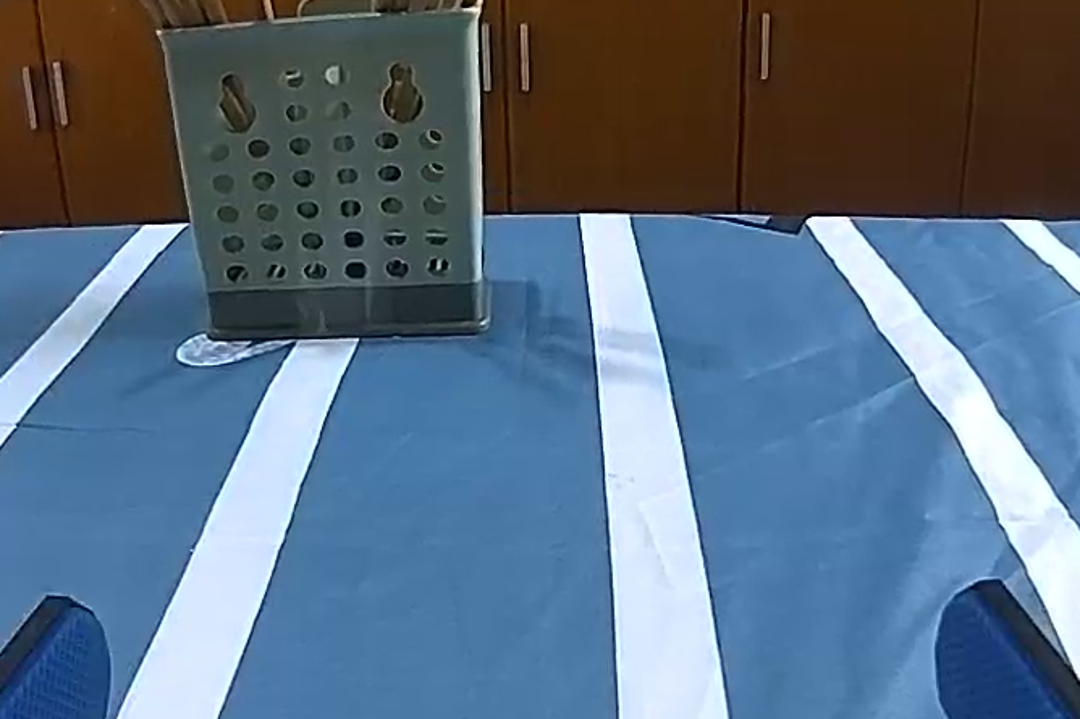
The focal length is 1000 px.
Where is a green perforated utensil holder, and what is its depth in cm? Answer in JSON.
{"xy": [333, 126], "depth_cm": 39.8}
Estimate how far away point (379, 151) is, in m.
0.40
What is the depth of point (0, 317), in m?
0.46
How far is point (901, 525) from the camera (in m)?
0.30
